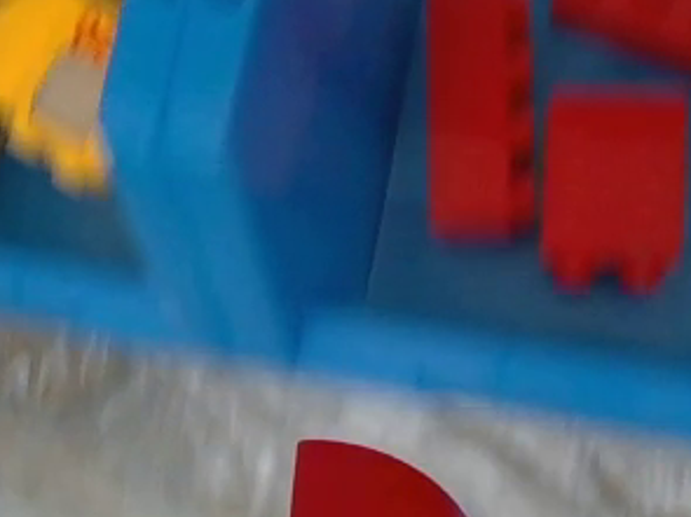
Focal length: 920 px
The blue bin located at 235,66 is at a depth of 14.5cm.
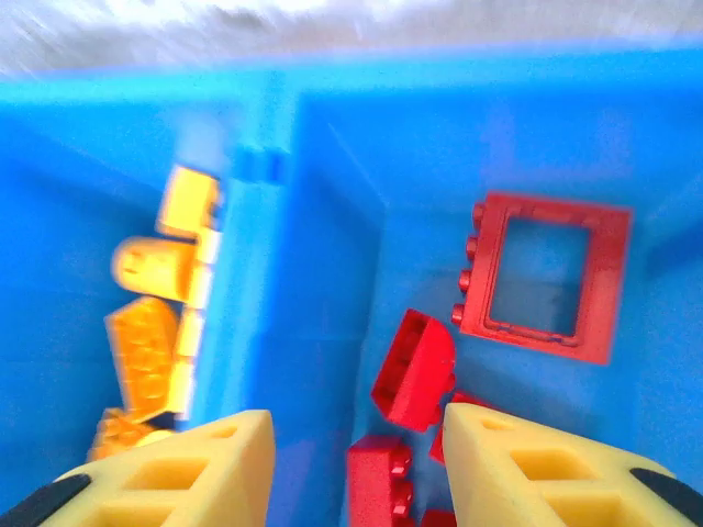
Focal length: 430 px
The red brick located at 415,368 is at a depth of 18.1cm.
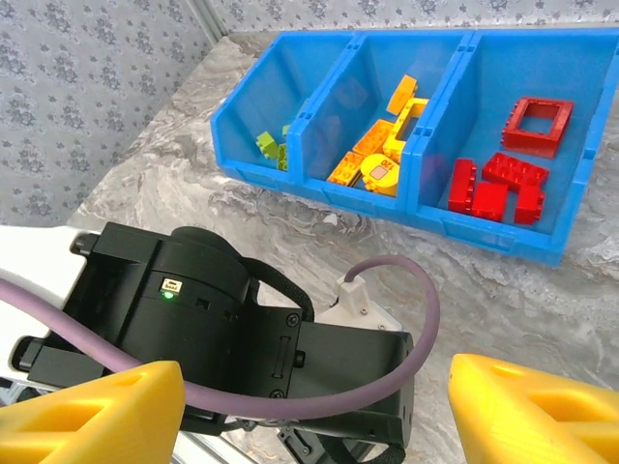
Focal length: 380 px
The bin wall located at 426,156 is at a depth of 38.5cm.
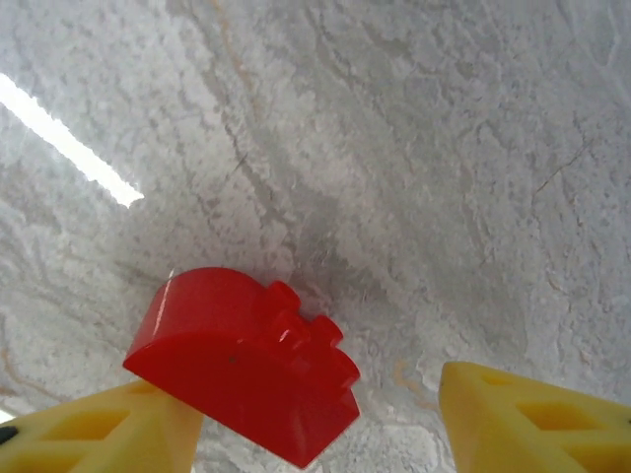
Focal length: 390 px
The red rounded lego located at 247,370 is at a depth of 7.9cm.
